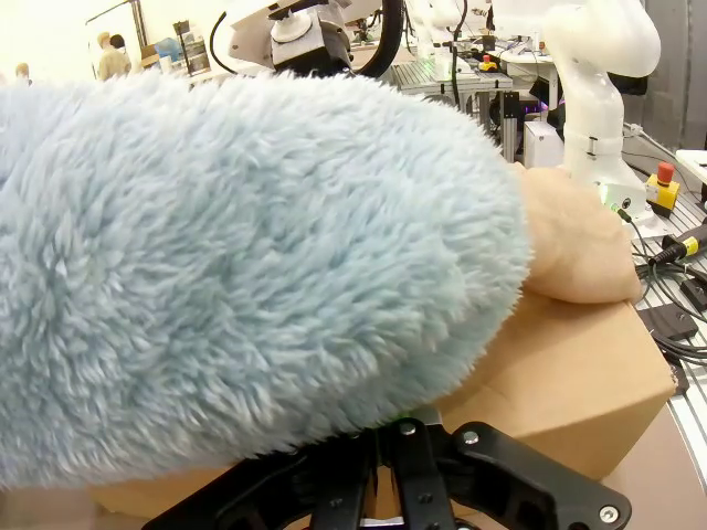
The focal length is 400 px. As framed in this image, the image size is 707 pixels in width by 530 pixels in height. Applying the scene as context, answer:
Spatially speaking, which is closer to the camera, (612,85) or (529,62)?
(612,85)

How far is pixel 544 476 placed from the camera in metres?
0.080

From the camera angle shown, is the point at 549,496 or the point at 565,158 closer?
the point at 549,496

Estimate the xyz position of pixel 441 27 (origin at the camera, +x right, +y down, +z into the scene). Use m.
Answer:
(0.442, -1.372, 1.813)

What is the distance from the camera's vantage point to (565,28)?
1.589 feet

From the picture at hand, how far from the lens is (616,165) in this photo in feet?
1.875

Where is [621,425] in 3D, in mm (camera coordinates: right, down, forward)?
(123, 67, 150)

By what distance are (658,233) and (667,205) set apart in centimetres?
10.4

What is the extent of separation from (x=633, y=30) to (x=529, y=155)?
1490 mm

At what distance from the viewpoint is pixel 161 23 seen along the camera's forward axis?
3.327m

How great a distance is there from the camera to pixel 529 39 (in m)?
1.795

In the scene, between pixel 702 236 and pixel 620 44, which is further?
pixel 702 236

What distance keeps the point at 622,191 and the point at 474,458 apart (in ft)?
2.259

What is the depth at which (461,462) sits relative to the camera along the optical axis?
0.093 m

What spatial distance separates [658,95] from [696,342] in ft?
11.307

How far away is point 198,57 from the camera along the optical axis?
3164 millimetres

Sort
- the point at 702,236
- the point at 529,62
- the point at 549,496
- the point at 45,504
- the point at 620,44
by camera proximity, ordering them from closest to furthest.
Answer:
the point at 549,496 → the point at 45,504 → the point at 620,44 → the point at 702,236 → the point at 529,62

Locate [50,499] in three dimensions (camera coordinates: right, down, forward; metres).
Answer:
(-0.252, 0.178, 0.219)

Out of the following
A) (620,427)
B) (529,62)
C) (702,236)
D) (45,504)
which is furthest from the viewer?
(529,62)

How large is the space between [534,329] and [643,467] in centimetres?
14.8

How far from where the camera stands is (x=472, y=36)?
207.2 centimetres

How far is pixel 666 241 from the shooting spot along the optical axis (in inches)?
20.80

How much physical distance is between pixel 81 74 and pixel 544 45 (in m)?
4.580
